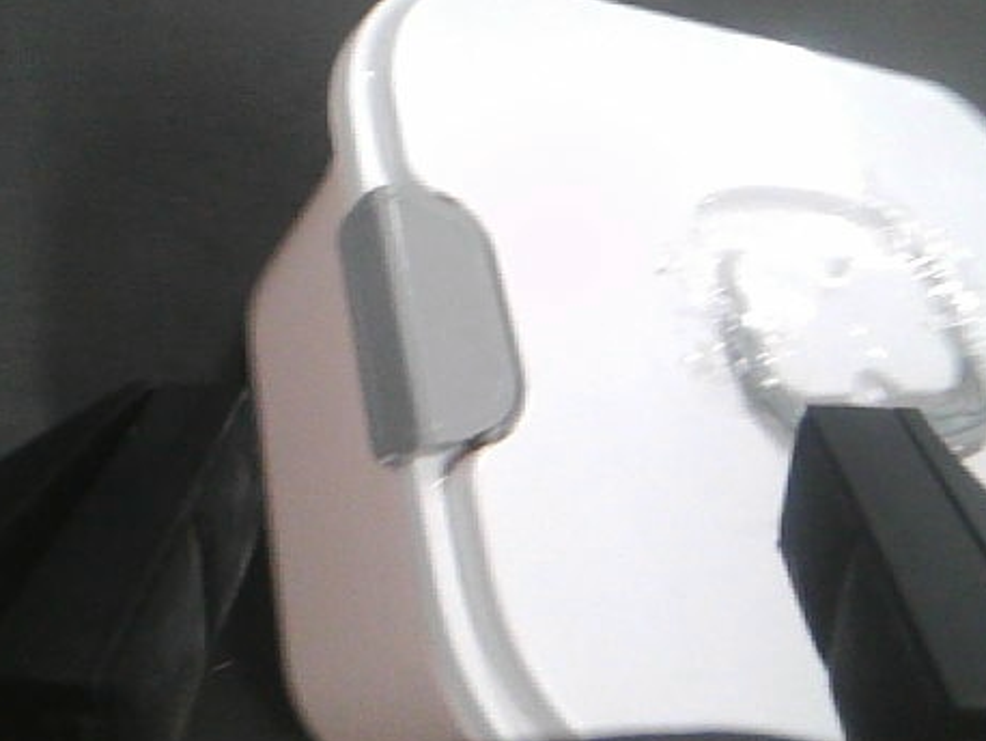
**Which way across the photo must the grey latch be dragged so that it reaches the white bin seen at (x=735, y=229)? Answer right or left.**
Right

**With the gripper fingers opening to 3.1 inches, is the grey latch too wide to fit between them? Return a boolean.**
False

